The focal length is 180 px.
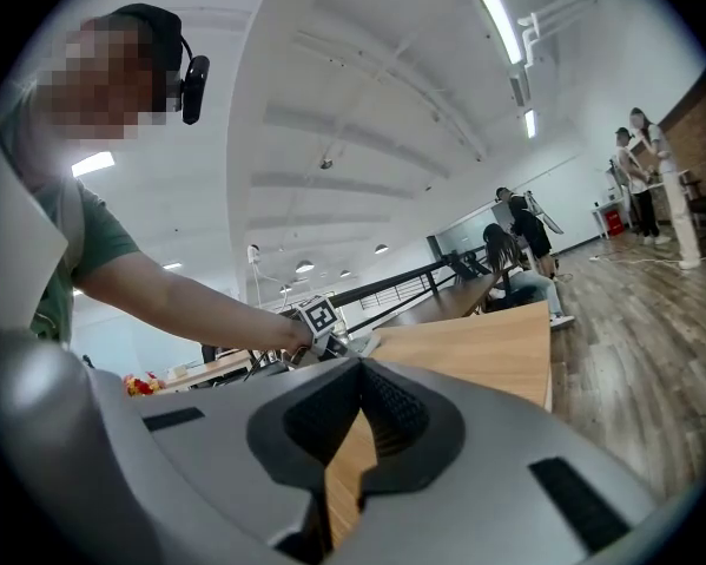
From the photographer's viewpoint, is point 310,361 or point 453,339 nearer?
point 310,361

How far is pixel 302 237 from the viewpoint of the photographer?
5657 mm

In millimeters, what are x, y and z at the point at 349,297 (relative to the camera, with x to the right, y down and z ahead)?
(-24, 102, 1172)

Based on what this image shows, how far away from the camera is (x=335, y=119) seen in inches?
85.42

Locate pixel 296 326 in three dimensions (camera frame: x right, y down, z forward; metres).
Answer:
(-0.120, 0.092, 0.366)

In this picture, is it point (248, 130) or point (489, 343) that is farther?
point (248, 130)

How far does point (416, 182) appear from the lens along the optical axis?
483.0 cm

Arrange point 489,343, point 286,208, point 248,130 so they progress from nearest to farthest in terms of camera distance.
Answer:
point 489,343 → point 248,130 → point 286,208

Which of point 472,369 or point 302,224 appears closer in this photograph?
point 472,369

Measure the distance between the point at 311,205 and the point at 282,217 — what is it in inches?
33.14

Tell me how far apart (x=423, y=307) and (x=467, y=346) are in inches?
33.72

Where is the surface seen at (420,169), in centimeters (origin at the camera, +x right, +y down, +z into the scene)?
(182.6, -311.3, 416.9)

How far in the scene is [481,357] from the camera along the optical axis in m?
0.30

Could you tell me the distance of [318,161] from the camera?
9.854 feet

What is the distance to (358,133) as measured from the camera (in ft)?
8.46

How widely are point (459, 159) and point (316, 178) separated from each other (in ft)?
13.14

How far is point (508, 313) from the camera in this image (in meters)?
0.41

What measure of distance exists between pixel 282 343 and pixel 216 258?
563.2 centimetres

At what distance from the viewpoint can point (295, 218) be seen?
4646mm

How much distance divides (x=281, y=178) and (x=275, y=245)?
2.68 m

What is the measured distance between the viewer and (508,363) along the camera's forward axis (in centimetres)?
23.1

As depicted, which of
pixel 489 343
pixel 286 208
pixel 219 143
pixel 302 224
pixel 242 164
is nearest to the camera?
pixel 489 343

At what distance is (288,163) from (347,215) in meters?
2.83
